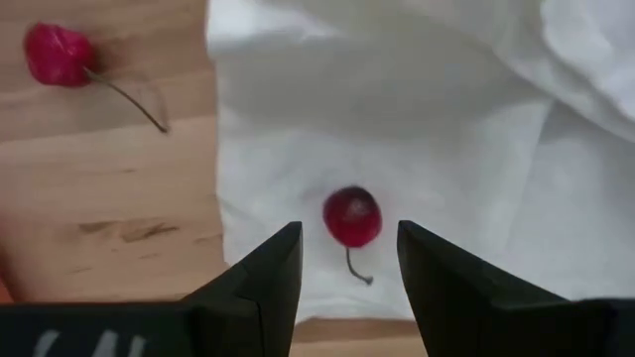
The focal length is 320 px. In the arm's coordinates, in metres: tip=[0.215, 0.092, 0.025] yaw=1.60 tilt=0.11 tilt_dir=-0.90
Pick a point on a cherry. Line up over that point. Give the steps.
Cherry: pixel (351, 215)
Going straight down, the gripper lands at: (355, 213)
Gap right in the image ~ -0.001 m
Gap up in the image ~ -0.001 m
Image right, in the arm's axes = (cos(yaw), sin(yaw)) = (cos(1.60), sin(1.60)) = (-0.029, 1.000)
Image up, in the arm's axes = (-sin(yaw), cos(yaw)) = (-1.000, -0.029)
Move = gap right * image right + gap up * image up = -0.001 * (-0.029, 1.000) + (-0.001) * (-1.000, -0.029) = (0.001, -0.001) m
New position = tip + move = (0.215, 0.092) + (0.001, -0.001) = (0.216, 0.091) m
Distance to move = sqrt(0.001**2 + (-0.001)**2) = 0.001 m
Lined up before the move (within 0.02 m)? 0.001 < 0.02, so yes
